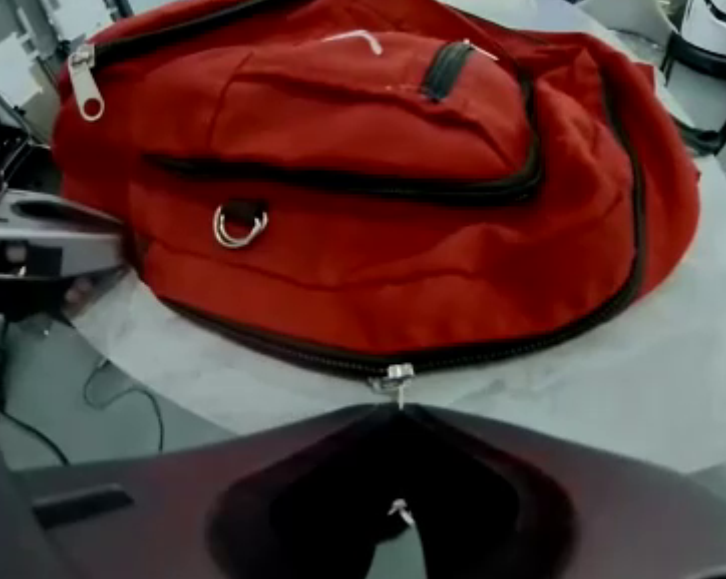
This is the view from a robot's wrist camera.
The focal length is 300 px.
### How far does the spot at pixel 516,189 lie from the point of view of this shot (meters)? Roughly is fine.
0.12 meters

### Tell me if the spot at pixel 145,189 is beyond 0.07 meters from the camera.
Yes

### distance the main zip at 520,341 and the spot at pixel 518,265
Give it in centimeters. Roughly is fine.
3 centimeters

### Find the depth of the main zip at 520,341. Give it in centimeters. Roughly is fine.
11 centimeters

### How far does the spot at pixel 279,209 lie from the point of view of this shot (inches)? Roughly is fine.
6 inches

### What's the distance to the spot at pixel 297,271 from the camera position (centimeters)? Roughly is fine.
15 centimeters

